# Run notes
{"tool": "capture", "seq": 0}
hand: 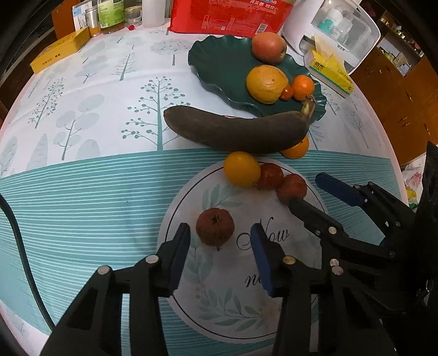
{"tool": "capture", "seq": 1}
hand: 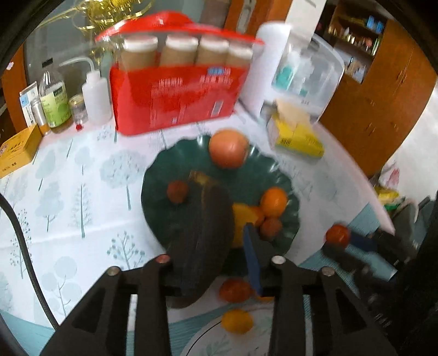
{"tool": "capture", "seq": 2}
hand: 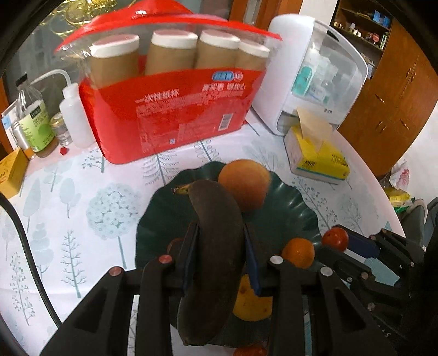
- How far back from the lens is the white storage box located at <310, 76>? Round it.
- Roughly 24 cm.
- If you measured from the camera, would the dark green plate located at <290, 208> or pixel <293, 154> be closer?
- The dark green plate located at <290, 208> is the nearer one.
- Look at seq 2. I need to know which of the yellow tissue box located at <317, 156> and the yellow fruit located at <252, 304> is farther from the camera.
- The yellow tissue box is deeper.
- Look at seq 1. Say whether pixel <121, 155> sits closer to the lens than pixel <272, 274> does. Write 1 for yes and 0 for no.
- 0
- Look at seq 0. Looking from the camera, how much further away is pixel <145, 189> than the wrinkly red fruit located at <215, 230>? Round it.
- Pixel <145, 189> sits 2 cm further back.
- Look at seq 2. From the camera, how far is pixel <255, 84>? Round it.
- Around 24 cm.
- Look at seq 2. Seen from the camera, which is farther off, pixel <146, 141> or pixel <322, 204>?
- Probably pixel <322, 204>.
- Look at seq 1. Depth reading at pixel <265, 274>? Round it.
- Approximately 7 cm.
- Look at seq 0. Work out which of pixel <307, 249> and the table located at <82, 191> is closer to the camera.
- The table located at <82, 191>, by the look of it.
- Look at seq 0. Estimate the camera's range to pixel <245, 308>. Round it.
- Close to 13 cm.
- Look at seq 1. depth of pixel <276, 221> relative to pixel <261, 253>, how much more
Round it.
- By about 13 cm.
